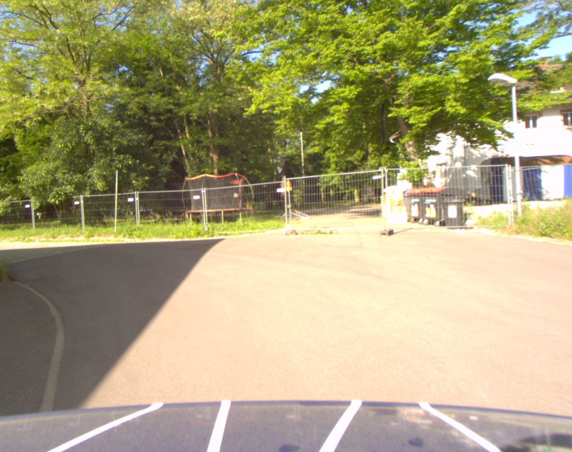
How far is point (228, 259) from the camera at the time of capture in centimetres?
1044

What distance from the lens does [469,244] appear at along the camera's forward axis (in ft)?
40.6

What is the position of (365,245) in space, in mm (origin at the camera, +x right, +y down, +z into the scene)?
(2274, 555, 12304)

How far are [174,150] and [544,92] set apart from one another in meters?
27.8

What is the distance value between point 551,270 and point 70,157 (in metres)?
19.9

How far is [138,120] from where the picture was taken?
32.4m

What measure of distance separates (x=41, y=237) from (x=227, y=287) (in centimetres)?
1518

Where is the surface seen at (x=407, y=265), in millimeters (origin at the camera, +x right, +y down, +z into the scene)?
(2482, 823, 8805)

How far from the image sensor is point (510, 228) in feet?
41.2

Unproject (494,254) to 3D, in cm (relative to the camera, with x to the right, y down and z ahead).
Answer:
(496, 67, 1047)

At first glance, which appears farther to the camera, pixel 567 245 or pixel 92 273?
pixel 567 245

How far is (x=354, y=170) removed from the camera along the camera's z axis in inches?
1839

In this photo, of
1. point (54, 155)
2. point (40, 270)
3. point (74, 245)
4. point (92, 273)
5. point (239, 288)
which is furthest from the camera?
point (54, 155)

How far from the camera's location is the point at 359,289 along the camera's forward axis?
6.74m

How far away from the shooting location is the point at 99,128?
17.2 m

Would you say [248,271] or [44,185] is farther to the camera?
[44,185]

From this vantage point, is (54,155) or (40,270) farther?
(54,155)

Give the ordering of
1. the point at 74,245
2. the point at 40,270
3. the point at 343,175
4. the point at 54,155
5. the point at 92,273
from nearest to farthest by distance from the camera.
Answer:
the point at 92,273 → the point at 40,270 → the point at 74,245 → the point at 54,155 → the point at 343,175

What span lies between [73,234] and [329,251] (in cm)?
1274

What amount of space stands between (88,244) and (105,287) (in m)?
9.47

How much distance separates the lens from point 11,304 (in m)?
6.18

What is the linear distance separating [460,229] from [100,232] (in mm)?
14522

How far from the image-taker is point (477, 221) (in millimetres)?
15859
